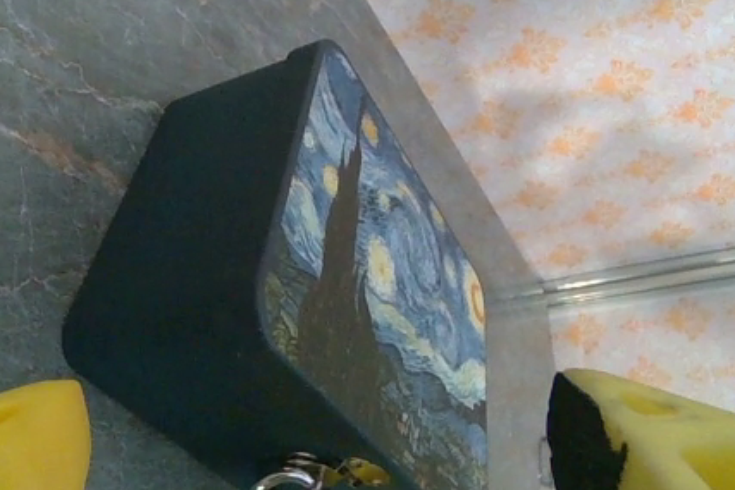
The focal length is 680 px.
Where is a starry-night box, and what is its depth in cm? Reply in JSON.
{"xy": [279, 301], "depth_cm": 17.7}
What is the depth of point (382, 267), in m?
0.24
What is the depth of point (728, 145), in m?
0.70
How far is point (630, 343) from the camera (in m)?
0.85
